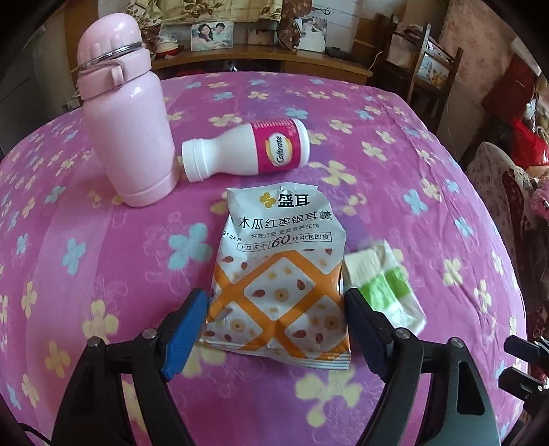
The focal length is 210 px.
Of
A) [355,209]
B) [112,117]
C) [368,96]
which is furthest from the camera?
[368,96]

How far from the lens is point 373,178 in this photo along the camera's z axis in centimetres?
21.8

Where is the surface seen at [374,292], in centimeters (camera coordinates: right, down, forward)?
(6.8, 3.8, 12.7)

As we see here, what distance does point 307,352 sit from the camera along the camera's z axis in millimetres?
103

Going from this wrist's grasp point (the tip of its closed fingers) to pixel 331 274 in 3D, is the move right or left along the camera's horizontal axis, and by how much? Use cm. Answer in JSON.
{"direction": "right", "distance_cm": 3.3}

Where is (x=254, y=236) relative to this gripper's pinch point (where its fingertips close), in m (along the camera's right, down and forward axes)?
(-0.013, -0.034, 0.010)

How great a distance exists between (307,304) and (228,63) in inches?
52.60

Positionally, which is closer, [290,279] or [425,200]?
[290,279]

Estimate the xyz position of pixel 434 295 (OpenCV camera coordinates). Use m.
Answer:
(0.147, 0.055, 0.146)

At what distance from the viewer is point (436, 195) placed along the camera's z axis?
22.4cm

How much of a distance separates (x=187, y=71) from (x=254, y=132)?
3.999ft

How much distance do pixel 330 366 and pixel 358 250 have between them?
0.316ft

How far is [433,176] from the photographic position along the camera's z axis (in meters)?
0.25

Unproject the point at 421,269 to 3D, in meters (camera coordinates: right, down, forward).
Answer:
(0.137, 0.031, 0.160)

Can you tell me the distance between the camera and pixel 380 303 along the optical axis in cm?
12.4

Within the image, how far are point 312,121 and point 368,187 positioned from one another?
0.14m

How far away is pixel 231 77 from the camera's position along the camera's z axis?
0.37 metres

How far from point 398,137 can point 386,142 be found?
54 millimetres

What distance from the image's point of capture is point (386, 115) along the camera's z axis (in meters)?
0.35

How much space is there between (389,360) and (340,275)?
60 millimetres

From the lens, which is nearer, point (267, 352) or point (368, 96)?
point (267, 352)

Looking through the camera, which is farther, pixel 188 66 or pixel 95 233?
pixel 188 66

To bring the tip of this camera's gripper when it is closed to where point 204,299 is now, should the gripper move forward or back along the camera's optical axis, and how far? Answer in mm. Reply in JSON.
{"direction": "back", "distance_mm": 18}

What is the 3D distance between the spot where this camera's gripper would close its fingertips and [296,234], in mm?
39

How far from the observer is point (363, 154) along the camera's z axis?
0.24 metres

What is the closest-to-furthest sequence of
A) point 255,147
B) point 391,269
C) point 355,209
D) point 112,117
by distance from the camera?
point 112,117, point 391,269, point 255,147, point 355,209

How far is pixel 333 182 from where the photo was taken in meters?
0.20
